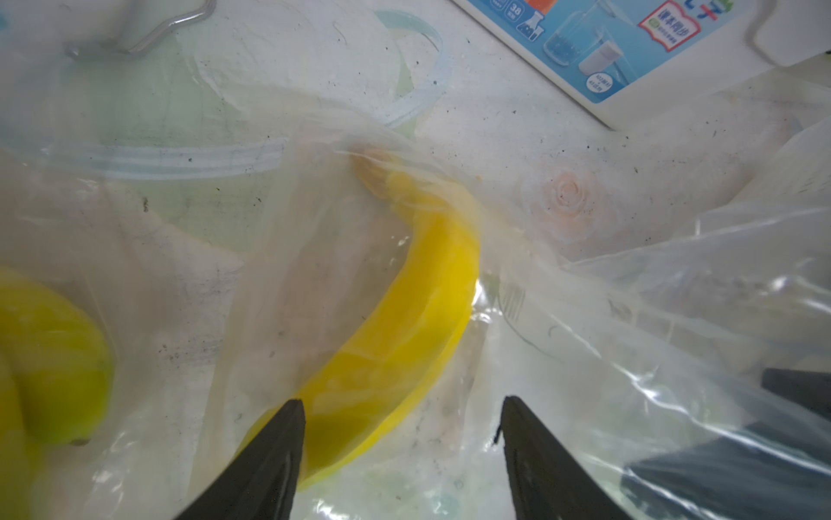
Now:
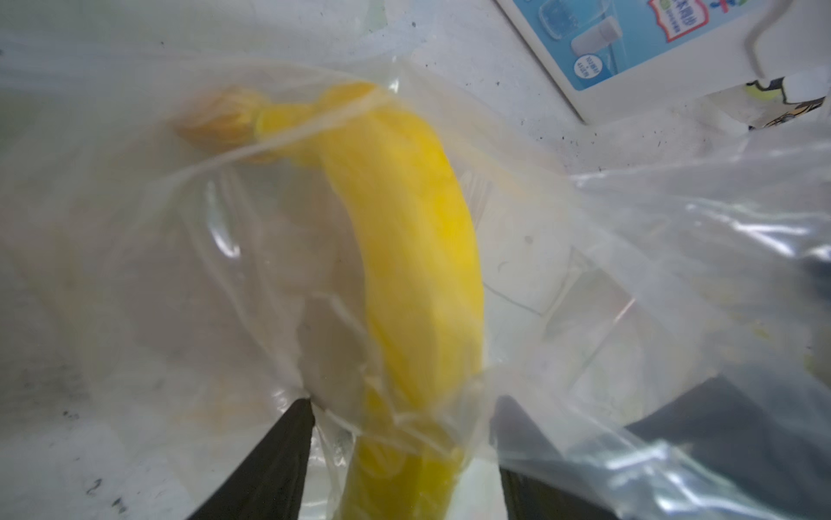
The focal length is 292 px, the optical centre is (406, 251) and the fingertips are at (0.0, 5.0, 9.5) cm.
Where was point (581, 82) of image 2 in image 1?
[597, 95]
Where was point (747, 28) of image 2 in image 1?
[741, 29]
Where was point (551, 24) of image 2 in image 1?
[557, 55]
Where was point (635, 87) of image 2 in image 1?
[650, 93]
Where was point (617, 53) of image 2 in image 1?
[623, 68]
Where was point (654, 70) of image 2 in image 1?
[663, 76]
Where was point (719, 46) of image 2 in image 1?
[720, 47]
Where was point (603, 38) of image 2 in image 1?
[606, 58]
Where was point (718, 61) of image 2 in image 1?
[724, 59]
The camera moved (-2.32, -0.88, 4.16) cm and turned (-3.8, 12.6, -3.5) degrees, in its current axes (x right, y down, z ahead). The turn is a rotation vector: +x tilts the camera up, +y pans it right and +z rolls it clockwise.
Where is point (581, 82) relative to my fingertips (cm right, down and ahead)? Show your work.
Match in image 1: (597, 95)
Lens distortion: small
Corrected for the turn = (597, 95) rotated by (3.8, -12.6, 3.5) degrees = (529, 98)
Parallax in x = 529 − 581 = -52 px
Pixels from centre = 529 − 406 = 123 px
Depth = (focal length × move right − pixels from centre × move ahead) / parallax = (292 × (-2.32) − 123 × 4.16) / (-52) = (-677.44 − 511.68) / (-52) = -1189.12 / (-52) = 22.9 cm
Right of the camera ≈ 13.8 cm
Down from the camera ≈ -12.5 cm
Offset = (right, down, depth) − fingertips = (13.8, -12.5, 22.9) − (0.0, 5.0, 9.5) = (13.8, -17.5, 13.4) cm
Between the fingers? no
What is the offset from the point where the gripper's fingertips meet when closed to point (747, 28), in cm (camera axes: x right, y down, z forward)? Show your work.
Match in image 1: (741, 29)
Lens distortion: small
Corrected for the turn = (741, 29) rotated by (3.8, -12.6, 3.5) degrees = (642, 61)
Parallax in x = 642 − 747 = -105 px
Pixels from centre = 642 − 406 = 236 px
Depth = (focal length × move right − pixels from centre × move ahead) / parallax = (292 × (-2.32) − 236 × 4.16) / (-105) = (-677.44 − 981.76) / (-105) = -1659.2 / (-105) = 15.8 cm
Right of the camera ≈ 18.5 cm
Down from the camera ≈ -11.3 cm
Offset = (right, down, depth) − fingertips = (18.5, -11.3, 15.8) − (0.0, 5.0, 9.5) = (18.5, -16.3, 6.3) cm
Between the fingers? no
